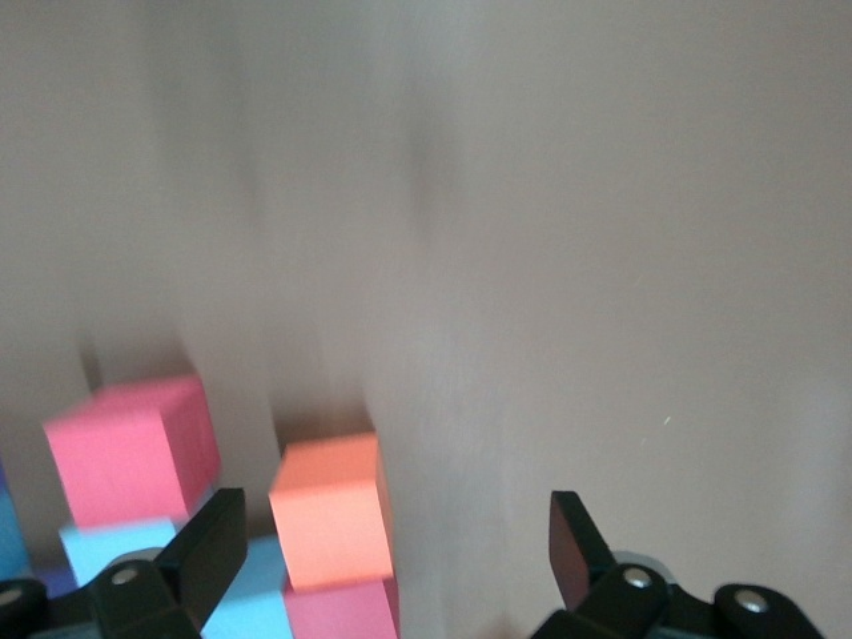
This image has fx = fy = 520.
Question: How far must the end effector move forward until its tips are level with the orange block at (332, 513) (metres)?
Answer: 0.107 metres

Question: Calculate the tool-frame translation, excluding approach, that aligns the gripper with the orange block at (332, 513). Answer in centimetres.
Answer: left: 4.2 centimetres, down: 4.8 centimetres

